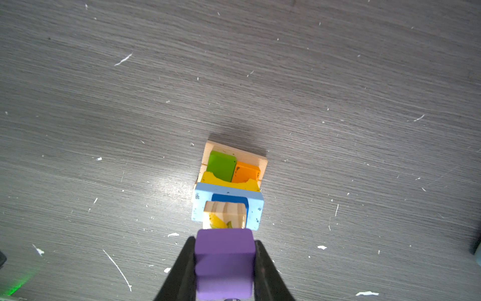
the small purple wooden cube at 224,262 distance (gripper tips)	1.9 centimeters
